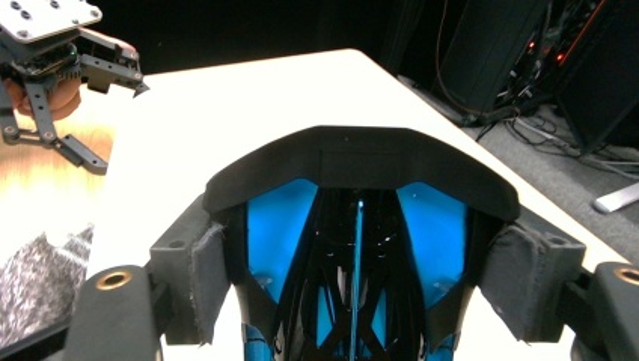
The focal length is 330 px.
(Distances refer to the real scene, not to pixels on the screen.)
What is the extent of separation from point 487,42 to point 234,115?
1.322m

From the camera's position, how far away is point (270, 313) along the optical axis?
0.084 metres

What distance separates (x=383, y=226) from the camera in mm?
81

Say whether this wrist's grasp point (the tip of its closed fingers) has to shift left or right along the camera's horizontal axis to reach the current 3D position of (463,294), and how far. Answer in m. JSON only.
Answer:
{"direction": "right", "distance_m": 0.028}

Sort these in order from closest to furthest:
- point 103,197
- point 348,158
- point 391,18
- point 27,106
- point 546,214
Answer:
point 348,158, point 27,106, point 103,197, point 546,214, point 391,18

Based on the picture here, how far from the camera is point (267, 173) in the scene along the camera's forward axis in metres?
0.071

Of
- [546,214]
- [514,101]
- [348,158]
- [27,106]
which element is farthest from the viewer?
[514,101]

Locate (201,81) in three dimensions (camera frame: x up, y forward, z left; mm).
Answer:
(154, 510, 184)

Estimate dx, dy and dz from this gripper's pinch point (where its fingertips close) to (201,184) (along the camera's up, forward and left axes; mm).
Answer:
(2, 250, 139)

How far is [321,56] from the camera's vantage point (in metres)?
0.625

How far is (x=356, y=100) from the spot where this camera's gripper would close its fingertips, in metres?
0.441

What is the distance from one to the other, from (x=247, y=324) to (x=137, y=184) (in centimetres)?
32.1

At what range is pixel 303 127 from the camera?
1.506 ft

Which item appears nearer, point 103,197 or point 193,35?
point 103,197

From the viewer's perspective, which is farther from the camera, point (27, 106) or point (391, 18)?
point (391, 18)

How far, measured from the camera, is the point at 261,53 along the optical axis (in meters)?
1.295

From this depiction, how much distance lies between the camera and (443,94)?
63.77 inches

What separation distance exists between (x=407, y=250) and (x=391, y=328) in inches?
0.86

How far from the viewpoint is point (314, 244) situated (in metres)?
0.082

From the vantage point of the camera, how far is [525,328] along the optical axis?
72 mm

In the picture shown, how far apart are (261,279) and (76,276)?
25.2 centimetres

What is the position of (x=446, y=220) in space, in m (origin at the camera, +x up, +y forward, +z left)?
(-0.010, 0.079, -0.031)

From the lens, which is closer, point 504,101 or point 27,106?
point 27,106

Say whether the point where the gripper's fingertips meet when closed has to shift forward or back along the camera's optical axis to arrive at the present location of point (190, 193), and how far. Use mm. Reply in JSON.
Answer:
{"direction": "forward", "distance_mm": 239}

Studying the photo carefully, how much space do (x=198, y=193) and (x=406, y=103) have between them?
1.185ft

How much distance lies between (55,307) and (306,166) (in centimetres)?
24.6

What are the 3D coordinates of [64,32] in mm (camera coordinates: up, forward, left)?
(111, 243, 191)
